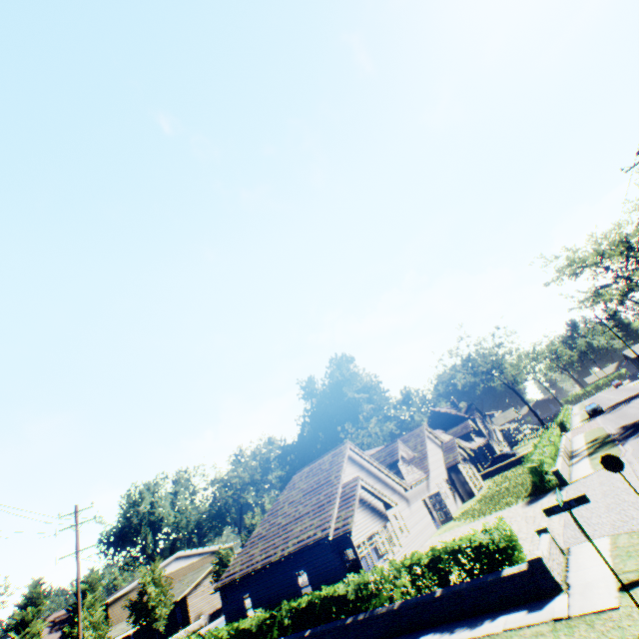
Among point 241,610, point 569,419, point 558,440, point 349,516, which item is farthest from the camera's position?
point 569,419

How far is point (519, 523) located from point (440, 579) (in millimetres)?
8130

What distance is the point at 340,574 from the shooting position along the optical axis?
16125 millimetres

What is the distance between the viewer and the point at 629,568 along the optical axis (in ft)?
27.1

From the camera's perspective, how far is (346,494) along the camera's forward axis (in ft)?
60.7

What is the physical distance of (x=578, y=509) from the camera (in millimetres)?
14203

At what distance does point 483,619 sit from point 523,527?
26.8 feet

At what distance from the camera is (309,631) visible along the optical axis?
43.6 feet

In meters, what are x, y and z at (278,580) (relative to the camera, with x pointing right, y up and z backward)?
(-2.37, -14.91, -18.25)

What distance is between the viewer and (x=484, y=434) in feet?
162

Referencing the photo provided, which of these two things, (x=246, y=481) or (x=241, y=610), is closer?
(x=241, y=610)

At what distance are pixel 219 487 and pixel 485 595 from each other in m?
70.8

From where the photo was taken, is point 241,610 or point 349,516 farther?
point 241,610

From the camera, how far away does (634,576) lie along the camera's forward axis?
788 cm

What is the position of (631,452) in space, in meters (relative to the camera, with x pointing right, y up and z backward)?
(18.33, -7.83, -18.77)

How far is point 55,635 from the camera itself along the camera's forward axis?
5619cm

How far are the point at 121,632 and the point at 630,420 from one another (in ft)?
198

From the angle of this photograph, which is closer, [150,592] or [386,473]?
[386,473]

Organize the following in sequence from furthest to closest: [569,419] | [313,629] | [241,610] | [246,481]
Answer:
[246,481]
[569,419]
[241,610]
[313,629]

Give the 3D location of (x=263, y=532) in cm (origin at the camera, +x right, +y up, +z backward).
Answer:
(-383, -1448, -2170)

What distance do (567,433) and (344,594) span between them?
42.6 m

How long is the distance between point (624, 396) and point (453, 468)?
40.7 m

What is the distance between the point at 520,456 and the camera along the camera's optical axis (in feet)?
120
